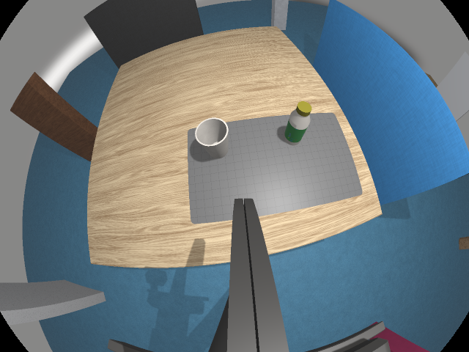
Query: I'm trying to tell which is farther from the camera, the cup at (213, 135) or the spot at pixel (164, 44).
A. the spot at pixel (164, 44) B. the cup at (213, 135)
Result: A. the spot at pixel (164, 44)
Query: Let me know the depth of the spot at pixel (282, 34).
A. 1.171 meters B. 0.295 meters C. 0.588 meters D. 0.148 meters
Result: C. 0.588 meters
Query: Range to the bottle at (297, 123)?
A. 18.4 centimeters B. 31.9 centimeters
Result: B. 31.9 centimeters
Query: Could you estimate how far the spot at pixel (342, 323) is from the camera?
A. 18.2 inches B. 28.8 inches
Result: B. 28.8 inches
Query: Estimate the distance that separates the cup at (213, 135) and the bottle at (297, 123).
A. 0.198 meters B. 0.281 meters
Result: A. 0.198 meters
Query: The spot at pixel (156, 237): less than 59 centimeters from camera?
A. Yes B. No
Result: A. Yes
